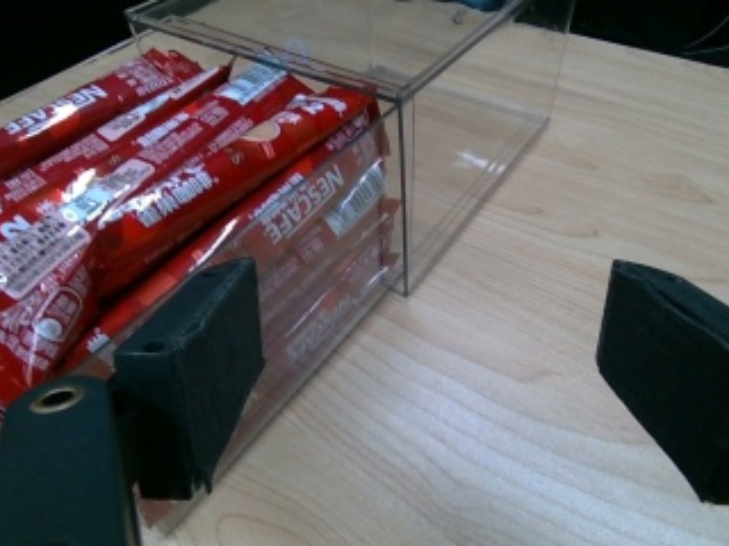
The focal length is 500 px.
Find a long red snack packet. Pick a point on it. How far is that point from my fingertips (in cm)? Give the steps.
Where the fingertips would meet: at (427, 301), depth ≈ 11.2 cm
Long red snack packet: at (19, 142), depth ≈ 17.6 cm
Forward = object depth − fingertip depth = 17.6 − 11.2 = 6.4 cm
Right of the fingertips ≈ -14.1 cm
Down from the fingertips ≈ -5.3 cm
Total distance = √(forward² + right² + down²) = √(6.4² + (-14.1)² + (-5.3)²) = 16.4 cm
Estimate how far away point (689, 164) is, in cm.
31.3
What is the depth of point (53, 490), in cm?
4.9
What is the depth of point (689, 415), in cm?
7.5
